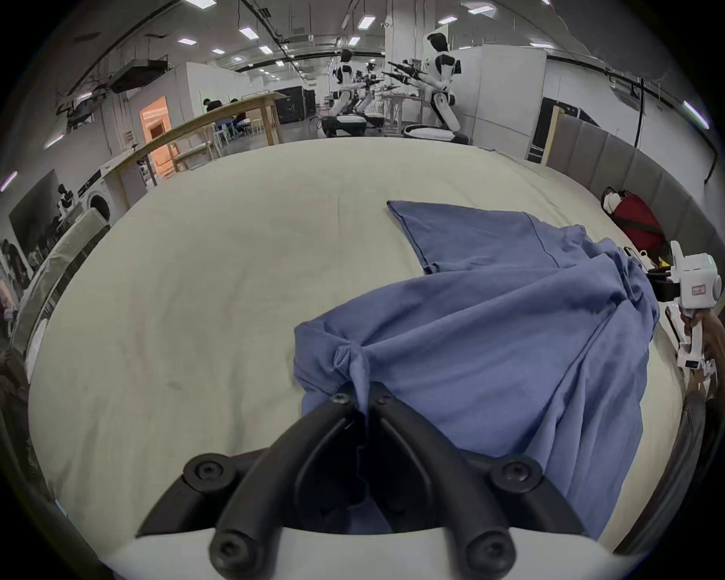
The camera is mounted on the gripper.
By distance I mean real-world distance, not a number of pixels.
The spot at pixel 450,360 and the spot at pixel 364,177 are 33.1 cm apart.
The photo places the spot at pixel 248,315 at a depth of 15.5 cm.
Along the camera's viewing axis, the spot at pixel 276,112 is 143.1 cm out.
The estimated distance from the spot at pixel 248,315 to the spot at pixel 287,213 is 16.6 cm.
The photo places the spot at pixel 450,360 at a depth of 14.6 cm.
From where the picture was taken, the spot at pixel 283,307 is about 16.1 cm away.
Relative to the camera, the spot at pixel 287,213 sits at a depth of 26.5 cm.
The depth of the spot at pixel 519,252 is 22.4 cm.
